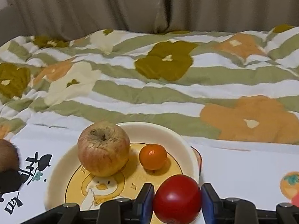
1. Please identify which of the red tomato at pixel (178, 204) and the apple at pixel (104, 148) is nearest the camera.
red tomato
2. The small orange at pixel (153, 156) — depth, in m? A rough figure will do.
0.30
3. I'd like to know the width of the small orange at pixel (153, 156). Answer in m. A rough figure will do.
0.04
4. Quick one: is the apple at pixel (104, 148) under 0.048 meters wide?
nope
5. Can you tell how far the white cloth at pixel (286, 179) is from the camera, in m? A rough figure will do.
0.29
